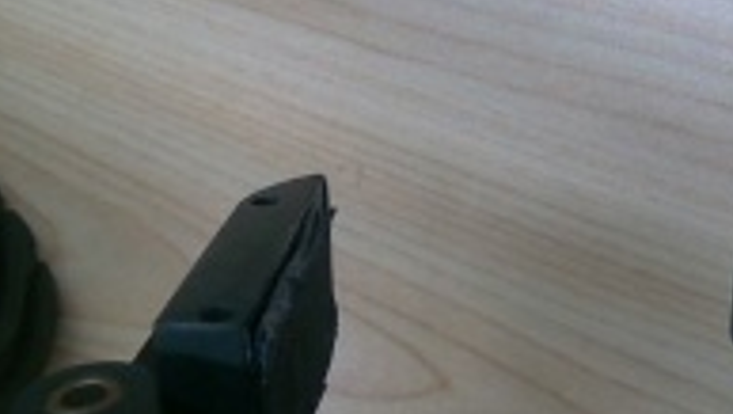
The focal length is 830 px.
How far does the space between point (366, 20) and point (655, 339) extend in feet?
0.265

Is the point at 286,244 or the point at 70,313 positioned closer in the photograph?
the point at 286,244

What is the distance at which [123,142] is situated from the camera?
165 mm

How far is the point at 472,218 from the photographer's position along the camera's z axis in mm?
153

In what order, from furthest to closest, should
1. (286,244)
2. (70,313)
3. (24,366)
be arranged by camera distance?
(70,313) > (24,366) > (286,244)

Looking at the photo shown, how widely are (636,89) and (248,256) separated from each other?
9.4 cm

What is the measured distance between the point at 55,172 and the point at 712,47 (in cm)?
12.8

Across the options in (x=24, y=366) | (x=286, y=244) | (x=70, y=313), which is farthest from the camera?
(x=70, y=313)

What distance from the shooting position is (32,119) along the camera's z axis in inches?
6.64

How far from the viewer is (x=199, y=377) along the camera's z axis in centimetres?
7.1

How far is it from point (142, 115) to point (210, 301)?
99 millimetres

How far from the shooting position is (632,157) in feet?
0.488

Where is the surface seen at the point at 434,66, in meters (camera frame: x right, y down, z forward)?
(0.013, -0.027, 0.157)

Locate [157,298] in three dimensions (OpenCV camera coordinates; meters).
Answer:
(-0.038, 0.017, 0.161)

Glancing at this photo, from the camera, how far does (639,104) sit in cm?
14.9

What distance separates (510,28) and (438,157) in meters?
0.028

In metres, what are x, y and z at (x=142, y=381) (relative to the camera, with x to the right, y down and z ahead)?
(-0.018, 0.014, 0.072)

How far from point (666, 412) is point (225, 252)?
95 mm

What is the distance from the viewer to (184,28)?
165 millimetres

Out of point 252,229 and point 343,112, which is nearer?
point 252,229

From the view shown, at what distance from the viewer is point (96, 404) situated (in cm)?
7.1

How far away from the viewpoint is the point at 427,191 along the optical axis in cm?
15.4

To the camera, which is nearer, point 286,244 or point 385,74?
point 286,244
